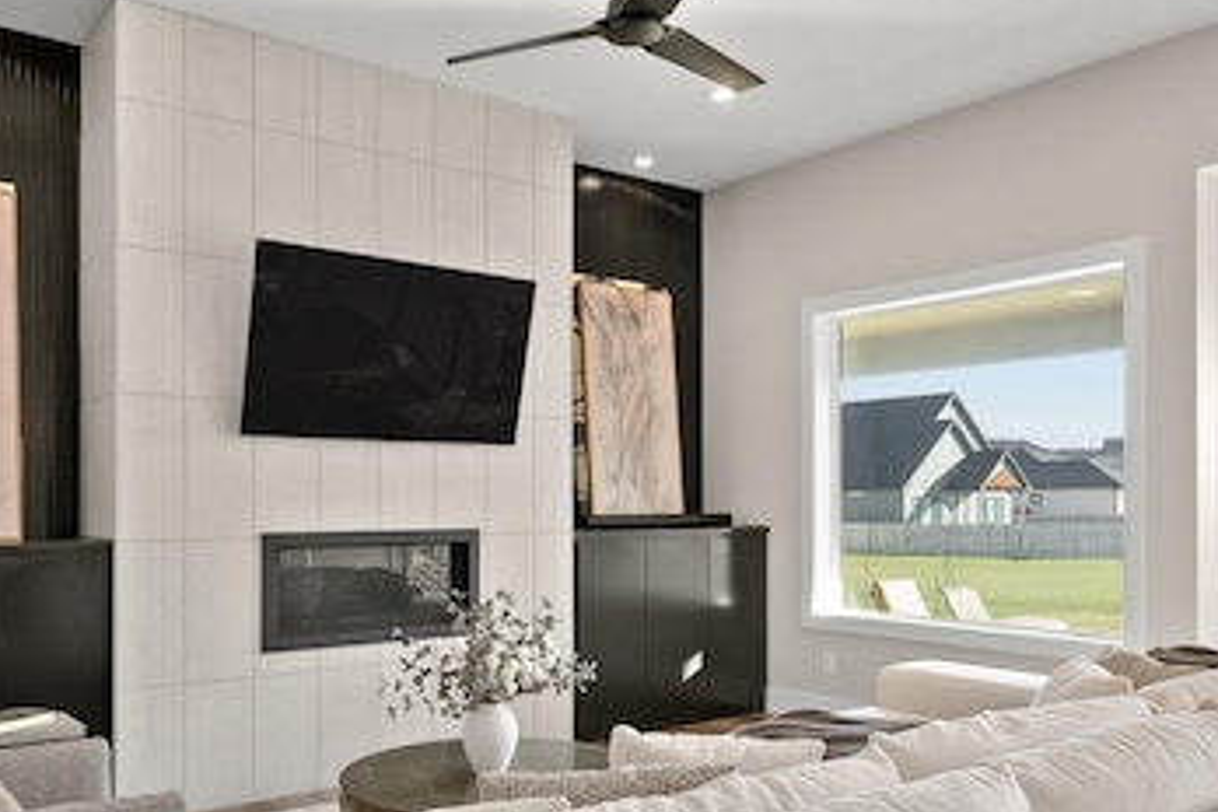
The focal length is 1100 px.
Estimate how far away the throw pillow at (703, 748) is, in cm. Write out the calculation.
Edge pixels: (608, 745), (823, 752)
True size ≈ 39.2 cm
Size in pixels = √((823 − 608)² + (752 − 745)²) = 215 px
Distance = focal length × true size ÷ size in pixels = 1100 × 39.2 ÷ 215 = 200.6 cm
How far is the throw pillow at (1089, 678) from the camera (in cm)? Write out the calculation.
Edge pixels: (1034, 695), (1134, 684)
True size ≈ 25.4 cm
Size in pixels = √((1134 − 1034)² + (695 − 684)²) = 101 px
Distance = focal length × true size ÷ size in pixels = 1100 × 25.4 ÷ 101 = 276.6 cm
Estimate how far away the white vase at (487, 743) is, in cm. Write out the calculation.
Edge pixels: (491, 702), (491, 775)
True size ≈ 21.7 cm
Size in pixels = 775 − 702 = 73 px
Distance = focal length × true size ÷ size in pixels = 1100 × 21.7 ÷ 73 = 327.0 cm
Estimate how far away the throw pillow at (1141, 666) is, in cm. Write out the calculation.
Edge pixels: (1103, 648), (1197, 673)
True size ≈ 27.3 cm
Size in pixels = √((1197 − 1103)² + (673 − 648)²) = 97 px
Distance = focal length × true size ÷ size in pixels = 1100 × 27.3 ÷ 97 = 309.6 cm
